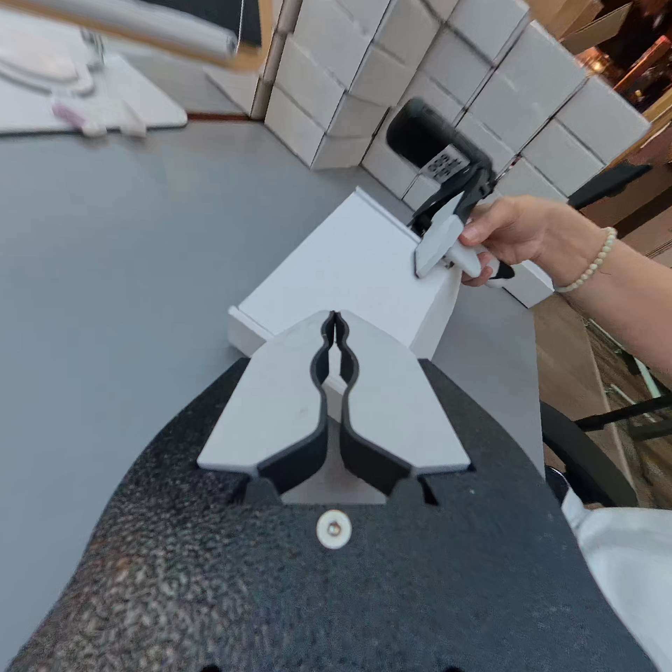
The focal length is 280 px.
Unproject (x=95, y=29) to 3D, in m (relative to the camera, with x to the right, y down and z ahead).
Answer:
(-0.166, -0.212, 0.195)

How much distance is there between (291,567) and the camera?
44 millimetres

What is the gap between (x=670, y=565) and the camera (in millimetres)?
264

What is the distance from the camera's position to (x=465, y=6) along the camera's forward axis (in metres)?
0.38

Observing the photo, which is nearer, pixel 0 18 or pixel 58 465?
pixel 58 465

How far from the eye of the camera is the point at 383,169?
0.54 m

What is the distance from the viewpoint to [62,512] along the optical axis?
12.9 cm

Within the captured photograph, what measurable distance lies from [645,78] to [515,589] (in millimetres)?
7933

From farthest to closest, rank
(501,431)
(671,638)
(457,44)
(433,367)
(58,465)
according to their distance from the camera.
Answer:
(457,44), (671,638), (58,465), (433,367), (501,431)

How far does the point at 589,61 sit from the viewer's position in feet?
15.62

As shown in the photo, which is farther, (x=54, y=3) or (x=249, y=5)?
(x=249, y=5)

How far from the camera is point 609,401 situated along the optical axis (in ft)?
8.20

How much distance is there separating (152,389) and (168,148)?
27.6 centimetres

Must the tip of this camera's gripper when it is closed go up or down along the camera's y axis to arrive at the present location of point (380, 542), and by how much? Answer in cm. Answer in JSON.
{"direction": "down", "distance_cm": 4.6}

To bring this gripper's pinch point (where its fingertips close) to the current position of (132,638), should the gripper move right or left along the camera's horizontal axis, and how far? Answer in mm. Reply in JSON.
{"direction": "left", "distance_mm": 27}

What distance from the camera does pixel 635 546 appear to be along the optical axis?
0.29 m

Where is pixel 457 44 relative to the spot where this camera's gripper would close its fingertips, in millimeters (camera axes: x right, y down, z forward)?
(175, -408, 262)

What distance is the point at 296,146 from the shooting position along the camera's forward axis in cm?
43.5

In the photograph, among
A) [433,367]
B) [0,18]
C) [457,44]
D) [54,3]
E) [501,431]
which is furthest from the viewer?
[457,44]

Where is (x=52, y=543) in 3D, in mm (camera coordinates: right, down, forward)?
(-123, 90, 123)

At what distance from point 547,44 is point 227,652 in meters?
0.62

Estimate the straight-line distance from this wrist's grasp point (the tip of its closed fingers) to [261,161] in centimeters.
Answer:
34.5

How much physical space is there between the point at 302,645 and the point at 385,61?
1.687 ft

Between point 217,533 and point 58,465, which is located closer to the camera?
point 217,533

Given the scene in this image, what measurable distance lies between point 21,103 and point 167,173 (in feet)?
0.36

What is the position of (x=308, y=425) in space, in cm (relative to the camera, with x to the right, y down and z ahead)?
(-0.7, 2.3, 7.2)

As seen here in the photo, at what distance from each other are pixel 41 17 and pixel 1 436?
25.1 cm
